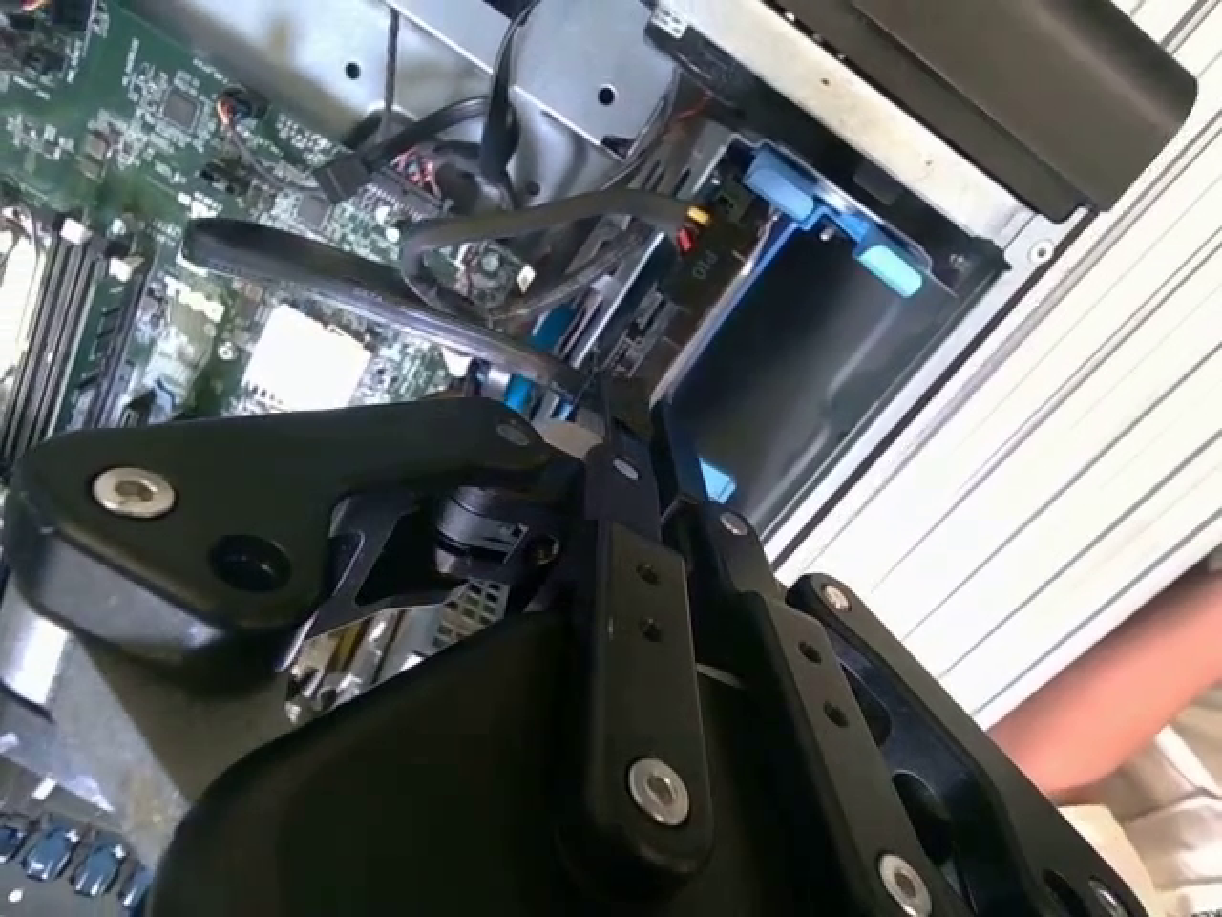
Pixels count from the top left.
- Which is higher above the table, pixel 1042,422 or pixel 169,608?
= pixel 169,608
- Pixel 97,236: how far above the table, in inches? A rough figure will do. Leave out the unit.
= 1
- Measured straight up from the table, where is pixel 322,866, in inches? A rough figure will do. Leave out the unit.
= 12
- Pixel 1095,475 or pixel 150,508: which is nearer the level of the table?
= pixel 1095,475
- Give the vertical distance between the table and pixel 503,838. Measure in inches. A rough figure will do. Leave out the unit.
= 12
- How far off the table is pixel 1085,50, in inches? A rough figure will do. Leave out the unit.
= 6
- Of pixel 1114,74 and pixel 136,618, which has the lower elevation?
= pixel 1114,74
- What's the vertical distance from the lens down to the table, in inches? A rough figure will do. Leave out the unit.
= 13
